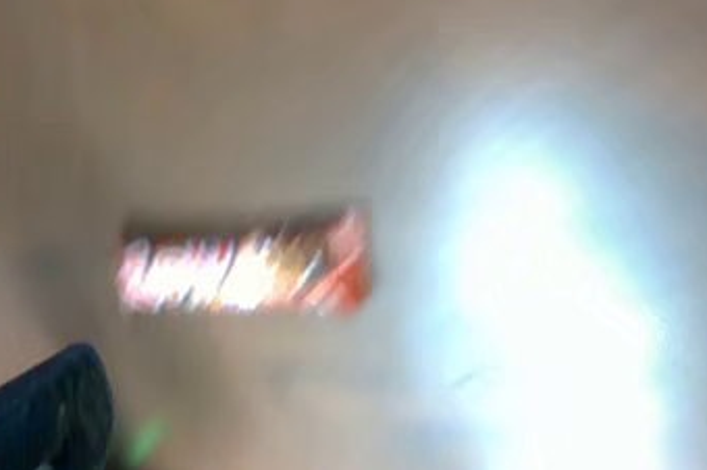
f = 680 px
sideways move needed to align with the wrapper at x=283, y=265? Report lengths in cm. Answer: left 8.7
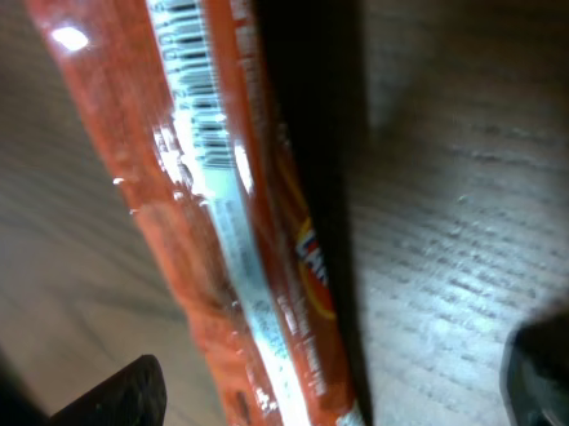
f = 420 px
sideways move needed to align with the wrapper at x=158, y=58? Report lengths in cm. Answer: left 2.7
